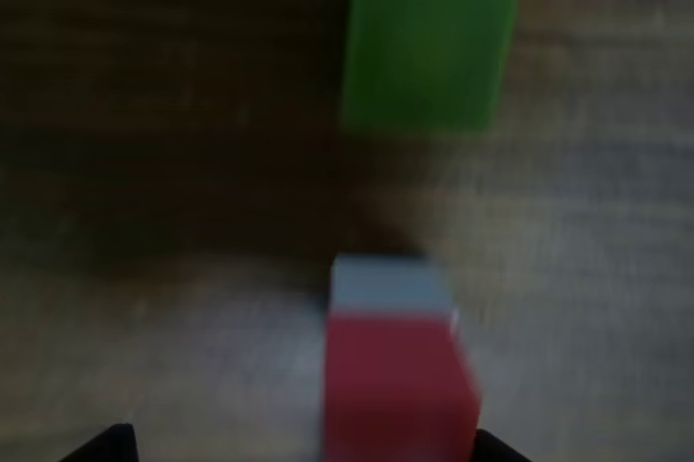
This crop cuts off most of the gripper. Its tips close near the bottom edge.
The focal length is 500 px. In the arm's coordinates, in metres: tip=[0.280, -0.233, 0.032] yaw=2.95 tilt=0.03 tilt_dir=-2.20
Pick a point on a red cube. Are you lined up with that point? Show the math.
Red cube: pixel (395, 404)
Where the gripper would land: (301, 339)
Gap right in the picture ≈ 0.016 m
Gap up in the picture ≈ 0.020 m (measured in the arm's xy plane; from this camera angle, the point appears below the landing spot)
Picture right, in the arm's axes = (cos(yaw), sin(yaw)) = (cos(2.95), sin(2.95)) = (-0.982, 0.190)
Picture up, in the arm's axes = (-sin(yaw), cos(yaw)) = (-0.190, -0.982)
Move = gap right × picture right + gap up × picture up = 0.016 × (-0.982, 0.190) + 0.020 × (-0.190, -0.982) = (-0.020, -0.017) m
Goal = tip + move = (0.280, -0.233) + (-0.020, -0.017) = (0.260, -0.250) m
Distance to move = √((-0.020)² + (-0.017)²) = 0.026 m
Lined up (within 0.02 m)? 0.026 ≥ 0.02, so no
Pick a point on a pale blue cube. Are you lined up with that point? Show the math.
Pale blue cube: pixel (391, 285)
Where the gripper would land: (301, 339)
Gap right in the picture ≈ 0.021 m
Gap up in the picture ≈ 0.022 m
Picture right, in the arm's axes = (cos(yaw), sin(yaw)) = (cos(2.95), sin(2.95)) = (-0.982, 0.190)
Picture up, in the arm's axes = (-sin(yaw), cos(yaw)) = (-0.190, -0.982)
Move = gap right × picture right + gap up × picture up = 0.021 × (-0.982, 0.190) + 0.022 × (-0.190, -0.982) = (-0.025, -0.018) m
Goal = tip + move = (0.280, -0.233) + (-0.025, -0.018) = (0.255, -0.251) m
Distance to move = √((-0.025)² + (-0.018)²) = 0.031 m
Lined up (within 0.02 m)? 0.031 ≥ 0.02, so no
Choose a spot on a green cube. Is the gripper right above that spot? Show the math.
Green cube: pixel (427, 61)
Where the gripper would land: (301, 339)
Gap right in the picture ≈ 0.022 m
Gap up in the picture ≈ 0.069 m
Picture right, in the arm's axes = (cos(yaw), sin(yaw)) = (cos(2.95), sin(2.95)) = (-0.982, 0.190)
Picture up, in the arm's axes = (-sin(yaw), cos(yaw)) = (-0.190, -0.982)
Move = gap right × picture right + gap up × picture up = 0.022 × (-0.982, 0.190) + 0.069 × (-0.190, -0.982) = (-0.035, -0.064) m
Goal = tip + move = (0.280, -0.233) + (-0.035, -0.064) = (0.245, -0.297) m
Distance to move = √((-0.035)² + (-0.064)²) = 0.073 m
Lined up (within 0.02 m)? 0.073 ≥ 0.02, so no
